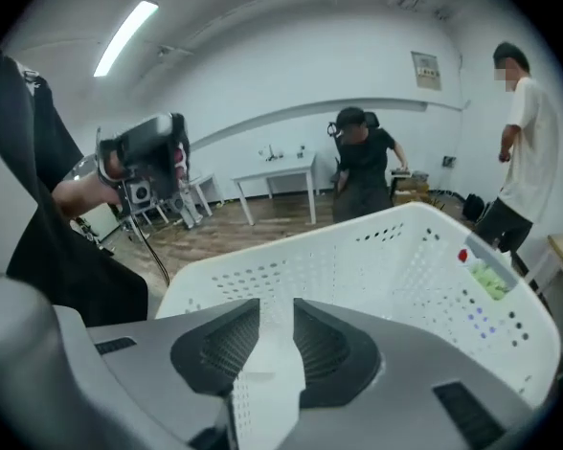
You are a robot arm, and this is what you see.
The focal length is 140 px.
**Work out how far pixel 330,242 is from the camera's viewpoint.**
17.3 cm

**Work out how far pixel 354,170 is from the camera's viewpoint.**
122.0 cm

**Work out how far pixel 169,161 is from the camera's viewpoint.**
14.4 cm

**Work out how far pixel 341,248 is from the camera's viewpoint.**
18.0 cm

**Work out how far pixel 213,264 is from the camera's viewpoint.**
16.1 cm

